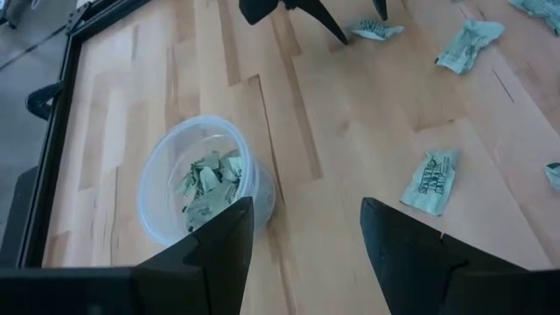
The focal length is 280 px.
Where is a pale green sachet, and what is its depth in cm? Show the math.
Position in the image: (429, 189)
Opposite edges: (420, 209), (444, 150)
Size in pixels = √((444 - 420)² + (209 - 150)²) = 64 px
Physical size ≈ 5.3 cm
Distance = focal length × physical size / size in pixels = 280 × 5.3 / 64 = 23.2 cm
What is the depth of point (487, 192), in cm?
21.1
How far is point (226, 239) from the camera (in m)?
0.071
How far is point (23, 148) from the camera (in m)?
2.209
